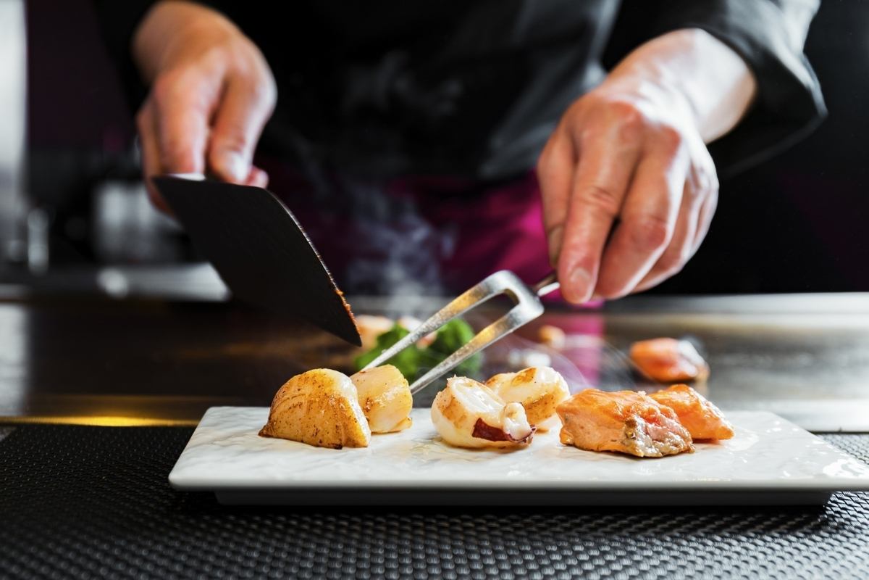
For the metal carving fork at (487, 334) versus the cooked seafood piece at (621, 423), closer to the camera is the cooked seafood piece.
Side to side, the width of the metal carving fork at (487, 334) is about 26 millimeters.
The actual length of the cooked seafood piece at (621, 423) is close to 51 millimeters.
